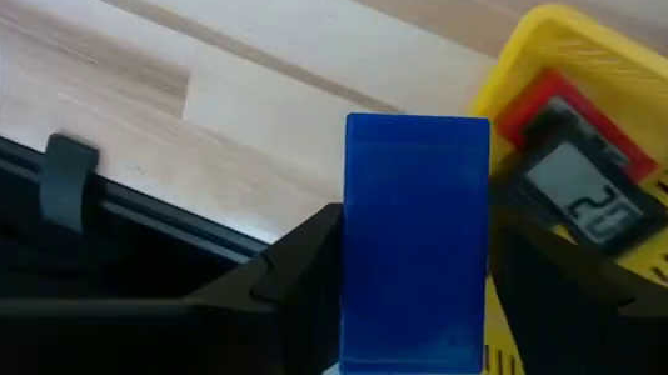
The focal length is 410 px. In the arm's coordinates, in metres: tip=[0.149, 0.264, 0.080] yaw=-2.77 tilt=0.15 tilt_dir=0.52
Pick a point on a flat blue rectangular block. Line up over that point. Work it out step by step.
Flat blue rectangular block: pixel (414, 236)
Going straight down, the gripper lands at: (418, 221)
Offset right in the image ~ 0.000 m
Offset up in the image ~ 0.005 m, after correcting for the viewing angle (in raw pixels, the point is below the landing spot)
Image right, in the arm's axes = (cos(yaw), sin(yaw)) = (cos(-2.77), sin(-2.77)) = (-0.932, -0.363)
Image up, in the arm's axes = (-sin(yaw), cos(yaw)) = (0.363, -0.932)
Move = offset right * image right + offset up * image up = 0.000 * (-0.932, -0.363) + 0.005 * (0.363, -0.932) = (0.002, -0.005) m
Target = tip + move = (0.149, 0.264) + (0.002, -0.005) = (0.151, 0.259) m
Length of the move = sqrt(0.002**2 + (-0.005)**2) = 0.005 m
Lined up already (within 0.02 m)? 0.005 < 0.02, so yes
